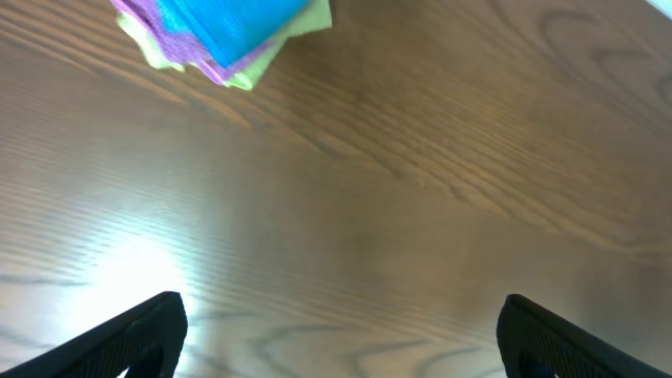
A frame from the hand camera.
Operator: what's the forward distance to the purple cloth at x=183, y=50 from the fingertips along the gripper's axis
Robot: 17.5 centimeters
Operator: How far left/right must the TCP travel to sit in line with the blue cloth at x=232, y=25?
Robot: 6.8 centimeters to the left
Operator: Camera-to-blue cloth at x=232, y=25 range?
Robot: 21.7 centimeters
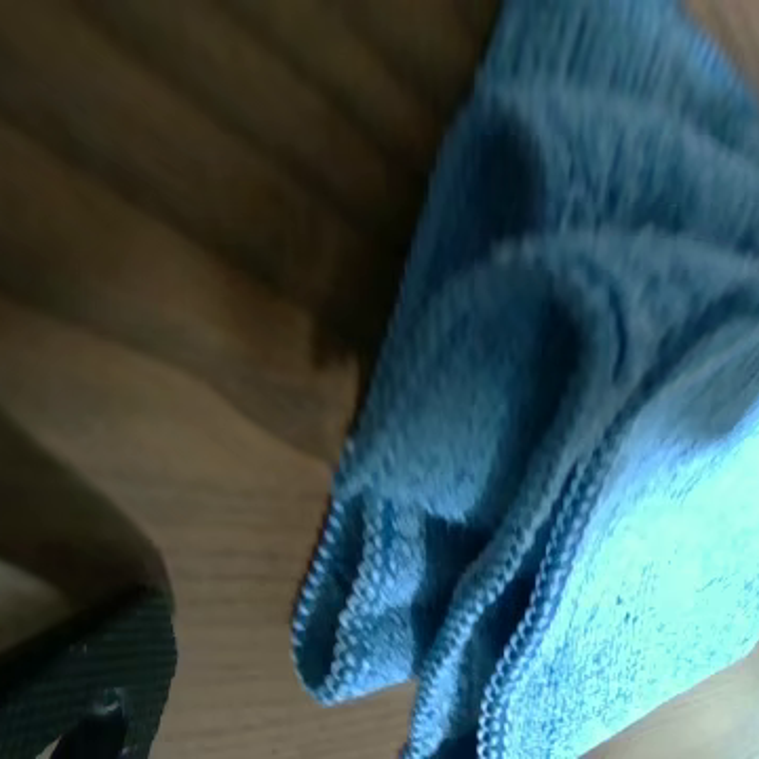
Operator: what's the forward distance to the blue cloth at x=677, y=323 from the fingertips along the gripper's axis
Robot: 1.4 centimeters
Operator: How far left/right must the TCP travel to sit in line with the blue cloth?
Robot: 2.7 centimeters to the right
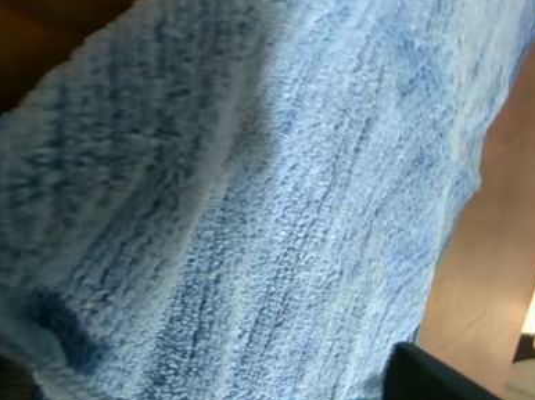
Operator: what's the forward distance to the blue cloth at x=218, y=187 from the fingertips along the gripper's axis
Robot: 4.1 centimeters
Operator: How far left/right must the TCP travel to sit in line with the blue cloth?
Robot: 0.5 centimeters to the right
